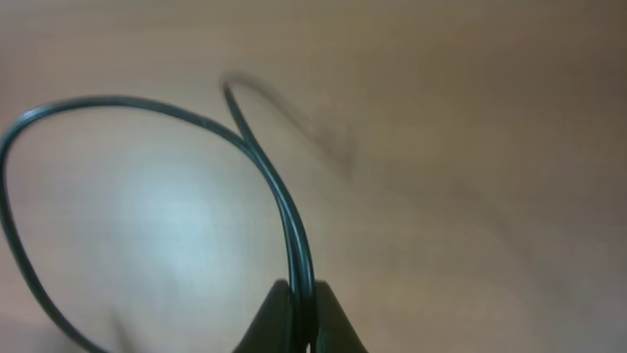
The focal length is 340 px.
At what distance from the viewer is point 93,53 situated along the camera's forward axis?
49.5 centimetres

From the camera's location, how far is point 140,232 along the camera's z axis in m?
0.380

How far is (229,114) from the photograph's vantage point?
0.411 m

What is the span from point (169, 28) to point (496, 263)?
49.9 centimetres

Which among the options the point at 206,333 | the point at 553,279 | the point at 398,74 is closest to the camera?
the point at 553,279

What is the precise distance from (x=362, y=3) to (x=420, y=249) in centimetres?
30.2

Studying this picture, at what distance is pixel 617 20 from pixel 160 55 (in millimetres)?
543

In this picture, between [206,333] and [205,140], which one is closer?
[206,333]

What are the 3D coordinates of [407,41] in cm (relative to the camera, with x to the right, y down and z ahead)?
(11.0, -15.9, 39.8)

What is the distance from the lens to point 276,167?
14.76 inches

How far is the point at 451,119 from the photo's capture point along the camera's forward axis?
35.6 centimetres

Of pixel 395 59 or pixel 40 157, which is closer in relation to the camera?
pixel 395 59

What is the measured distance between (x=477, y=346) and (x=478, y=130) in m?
0.200

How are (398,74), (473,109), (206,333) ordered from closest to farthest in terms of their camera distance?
(206,333), (473,109), (398,74)

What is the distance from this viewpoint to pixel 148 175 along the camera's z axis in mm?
403

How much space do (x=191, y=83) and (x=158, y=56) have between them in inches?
3.11

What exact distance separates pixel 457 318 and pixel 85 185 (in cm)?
44.4

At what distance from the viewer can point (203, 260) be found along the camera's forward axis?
0.355 m

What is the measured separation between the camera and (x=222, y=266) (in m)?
0.349

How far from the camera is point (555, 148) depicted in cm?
32.7

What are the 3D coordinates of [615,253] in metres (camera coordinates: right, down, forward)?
(0.253, 0.065, 0.290)

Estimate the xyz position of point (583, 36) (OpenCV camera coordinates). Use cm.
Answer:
(28.3, -14.7, 35.9)
